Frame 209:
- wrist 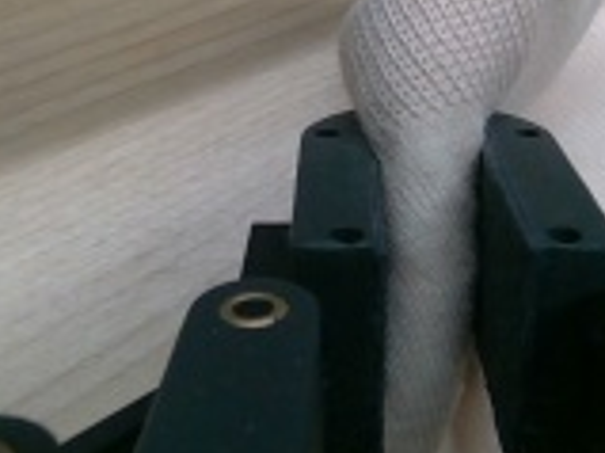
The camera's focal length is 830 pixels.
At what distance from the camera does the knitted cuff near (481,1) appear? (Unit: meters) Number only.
0.093
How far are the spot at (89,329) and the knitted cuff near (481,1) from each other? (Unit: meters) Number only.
0.071
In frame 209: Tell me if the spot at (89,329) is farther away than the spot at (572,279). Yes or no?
yes
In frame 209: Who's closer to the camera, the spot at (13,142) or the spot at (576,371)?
spot at (576,371)
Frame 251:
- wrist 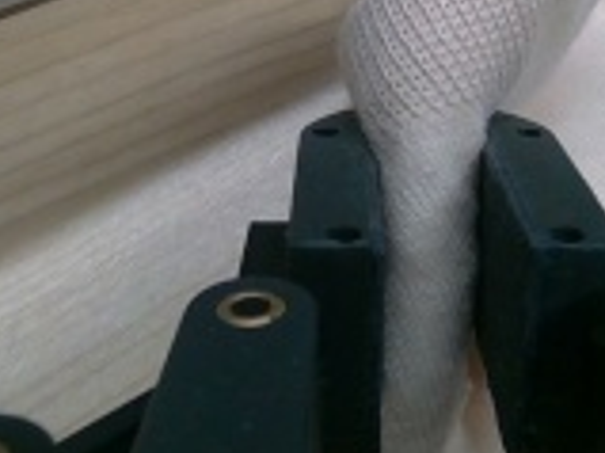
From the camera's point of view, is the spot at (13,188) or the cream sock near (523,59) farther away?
spot at (13,188)
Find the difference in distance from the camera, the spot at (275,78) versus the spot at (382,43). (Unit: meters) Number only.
0.056
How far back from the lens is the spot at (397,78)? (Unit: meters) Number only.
0.095
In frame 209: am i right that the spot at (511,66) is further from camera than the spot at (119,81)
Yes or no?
no
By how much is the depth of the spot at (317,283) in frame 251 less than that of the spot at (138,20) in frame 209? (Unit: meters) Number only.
0.066
